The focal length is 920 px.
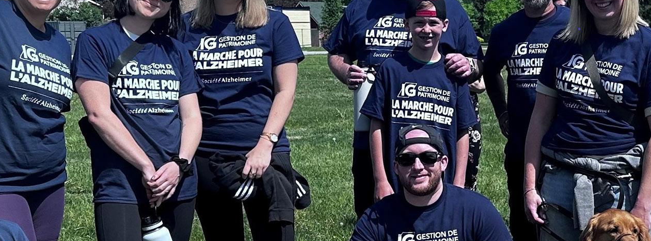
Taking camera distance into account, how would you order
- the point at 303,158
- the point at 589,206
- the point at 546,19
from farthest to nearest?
the point at 303,158 → the point at 546,19 → the point at 589,206

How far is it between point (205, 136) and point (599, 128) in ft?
6.61

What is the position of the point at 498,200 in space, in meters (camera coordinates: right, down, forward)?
(1.85, 0.86, 9.85)

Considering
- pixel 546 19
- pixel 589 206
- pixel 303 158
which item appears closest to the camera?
pixel 589 206

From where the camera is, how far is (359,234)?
4.25 meters

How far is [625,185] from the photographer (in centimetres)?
438

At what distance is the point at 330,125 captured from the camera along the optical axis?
16.7 metres

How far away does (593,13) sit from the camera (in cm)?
441

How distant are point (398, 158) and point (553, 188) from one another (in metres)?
0.95

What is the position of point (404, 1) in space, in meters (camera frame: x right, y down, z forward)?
(0.48, -0.72, 5.62)

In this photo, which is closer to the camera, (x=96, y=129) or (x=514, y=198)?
(x=96, y=129)

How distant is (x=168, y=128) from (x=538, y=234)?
2310mm

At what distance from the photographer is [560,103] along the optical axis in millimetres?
4550

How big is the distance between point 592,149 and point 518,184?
116 centimetres

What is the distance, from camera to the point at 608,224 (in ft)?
13.2

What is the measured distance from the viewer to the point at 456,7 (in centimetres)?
554

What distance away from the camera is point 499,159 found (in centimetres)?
1255

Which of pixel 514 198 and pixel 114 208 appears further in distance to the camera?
pixel 514 198

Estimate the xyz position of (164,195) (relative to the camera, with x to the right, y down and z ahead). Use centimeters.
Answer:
(-79, 37, 452)

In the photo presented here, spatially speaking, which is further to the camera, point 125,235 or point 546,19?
point 546,19

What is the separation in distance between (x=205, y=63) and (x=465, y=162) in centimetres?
159

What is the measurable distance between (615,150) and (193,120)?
2.08 m

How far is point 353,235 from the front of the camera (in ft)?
14.2
